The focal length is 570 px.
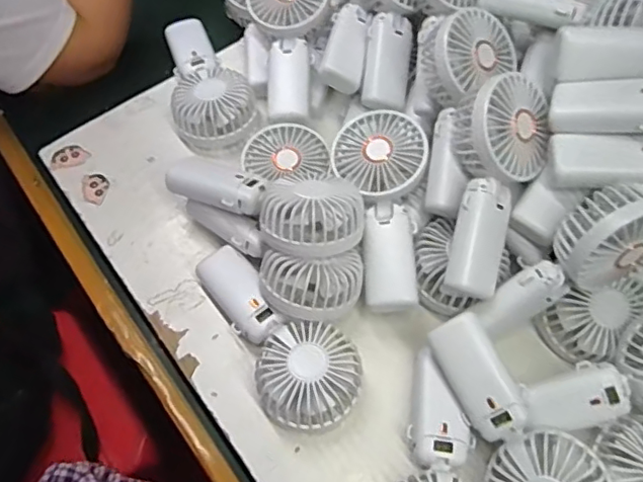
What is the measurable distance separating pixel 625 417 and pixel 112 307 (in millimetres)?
455

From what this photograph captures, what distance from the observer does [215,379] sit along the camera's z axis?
0.496 metres

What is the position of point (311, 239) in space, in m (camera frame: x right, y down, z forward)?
(-0.008, -0.001, 0.455)

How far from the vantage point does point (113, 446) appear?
2.533ft

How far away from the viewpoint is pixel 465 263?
45.3cm

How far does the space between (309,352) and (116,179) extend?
293 millimetres

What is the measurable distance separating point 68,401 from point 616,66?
745mm

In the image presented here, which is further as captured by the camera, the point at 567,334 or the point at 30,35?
the point at 30,35

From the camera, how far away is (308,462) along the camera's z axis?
0.464 meters

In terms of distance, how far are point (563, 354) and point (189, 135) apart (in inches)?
16.30

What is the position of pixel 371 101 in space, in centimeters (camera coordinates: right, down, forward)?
(5.0, -14.0, 57.6)

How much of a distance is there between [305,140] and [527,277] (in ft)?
0.824

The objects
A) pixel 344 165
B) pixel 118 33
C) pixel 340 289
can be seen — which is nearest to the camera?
pixel 340 289

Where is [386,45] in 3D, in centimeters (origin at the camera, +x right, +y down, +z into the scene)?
(6.5, -19.7, 57.6)

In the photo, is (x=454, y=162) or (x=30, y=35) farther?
(x=30, y=35)

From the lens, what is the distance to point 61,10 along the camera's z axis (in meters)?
0.594

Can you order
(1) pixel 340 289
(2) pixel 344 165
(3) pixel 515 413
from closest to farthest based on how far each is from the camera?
(3) pixel 515 413 < (1) pixel 340 289 < (2) pixel 344 165

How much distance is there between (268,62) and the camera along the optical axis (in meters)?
0.607

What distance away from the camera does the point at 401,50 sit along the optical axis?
580 millimetres

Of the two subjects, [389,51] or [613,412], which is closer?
[613,412]

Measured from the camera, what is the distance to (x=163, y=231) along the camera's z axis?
0.566 meters

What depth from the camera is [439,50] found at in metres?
0.494

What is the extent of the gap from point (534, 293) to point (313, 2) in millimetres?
373
